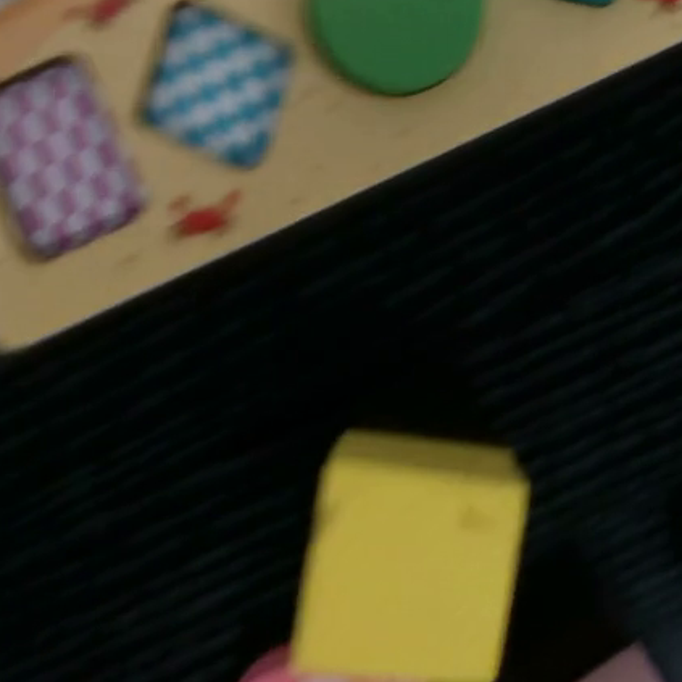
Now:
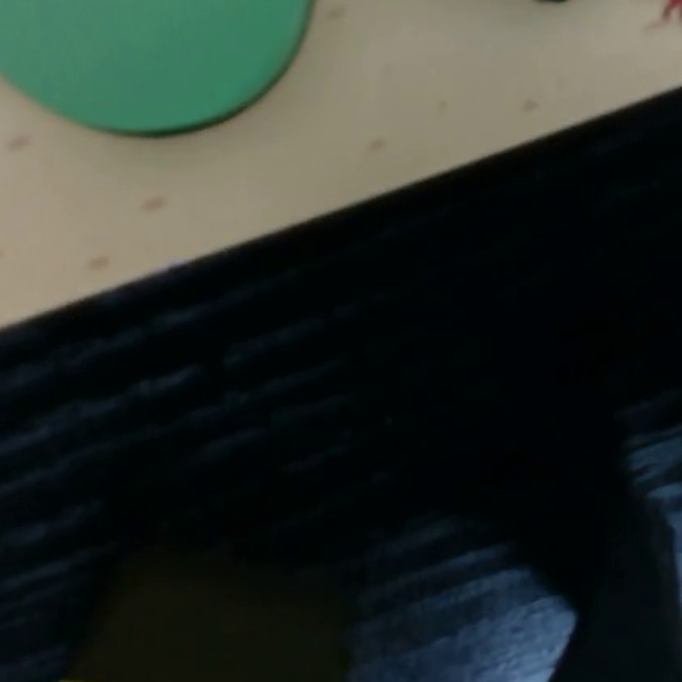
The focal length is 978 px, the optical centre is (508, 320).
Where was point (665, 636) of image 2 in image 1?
on the gripper
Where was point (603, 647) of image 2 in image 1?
on the gripper
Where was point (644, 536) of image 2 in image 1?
on the gripper
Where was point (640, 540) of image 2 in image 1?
on the gripper
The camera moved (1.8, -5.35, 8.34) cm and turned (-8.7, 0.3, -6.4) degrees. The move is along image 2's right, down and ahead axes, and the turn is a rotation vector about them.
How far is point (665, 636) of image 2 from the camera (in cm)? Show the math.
In image 1: it moves with the camera, so can't triangulate
Depth ~ 8.3 cm
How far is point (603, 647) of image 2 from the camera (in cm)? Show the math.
In image 1: it moves with the camera, so can't triangulate
Depth ~ 8.1 cm
